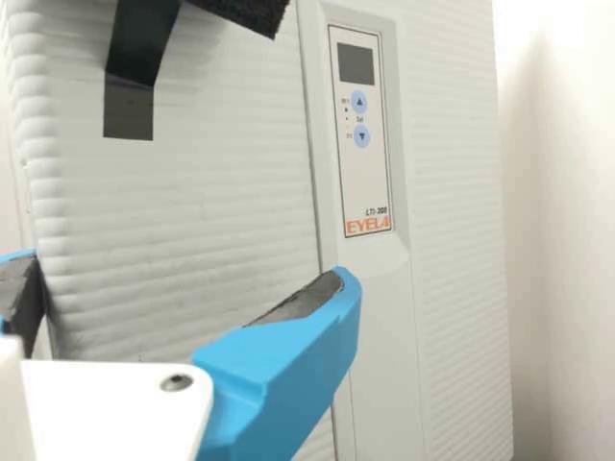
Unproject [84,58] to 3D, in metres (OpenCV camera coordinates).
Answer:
(-0.063, -0.048, 0.117)

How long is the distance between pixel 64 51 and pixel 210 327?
0.091 meters

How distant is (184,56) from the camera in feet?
0.440

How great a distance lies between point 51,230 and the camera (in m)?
0.113

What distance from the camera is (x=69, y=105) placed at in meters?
0.115

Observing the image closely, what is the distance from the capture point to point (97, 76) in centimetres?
12.0

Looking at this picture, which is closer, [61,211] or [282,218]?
[61,211]

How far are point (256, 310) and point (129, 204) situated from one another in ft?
0.187

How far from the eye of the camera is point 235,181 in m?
0.146

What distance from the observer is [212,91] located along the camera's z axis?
14.1 cm

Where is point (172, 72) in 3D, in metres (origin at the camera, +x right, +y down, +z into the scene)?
(-0.043, -0.050, 0.132)

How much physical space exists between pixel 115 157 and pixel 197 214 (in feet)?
0.096

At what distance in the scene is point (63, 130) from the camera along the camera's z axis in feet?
0.375

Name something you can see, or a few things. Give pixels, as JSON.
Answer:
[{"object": "panel", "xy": [362, 144]}, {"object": "foam block", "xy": [252, 12]}, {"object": "ribbed door", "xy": [211, 182]}]

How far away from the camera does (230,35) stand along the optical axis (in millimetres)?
144
